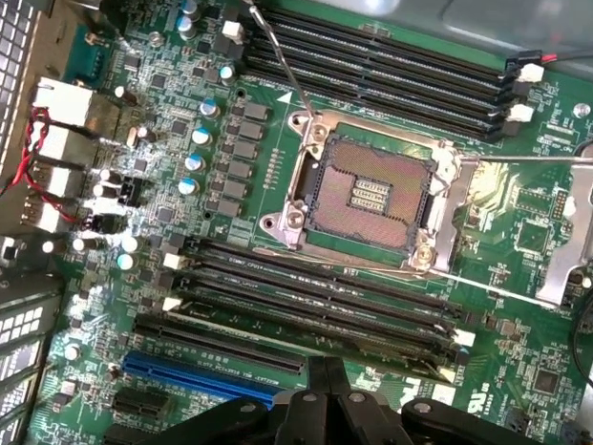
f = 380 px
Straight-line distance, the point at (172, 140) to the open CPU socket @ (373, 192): 110mm.
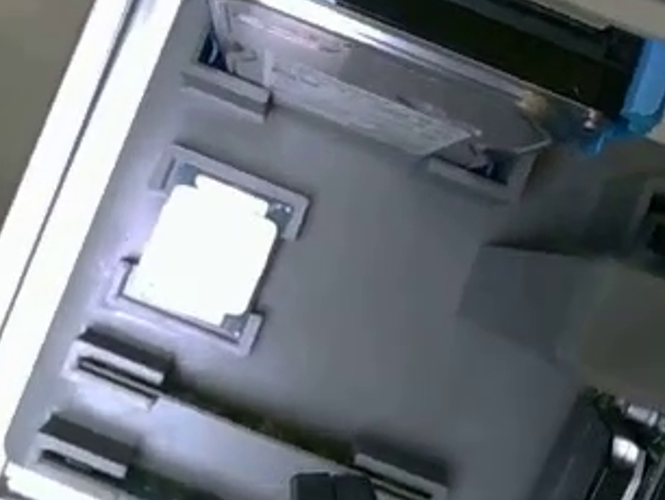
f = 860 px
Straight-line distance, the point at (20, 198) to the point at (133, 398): 92mm.
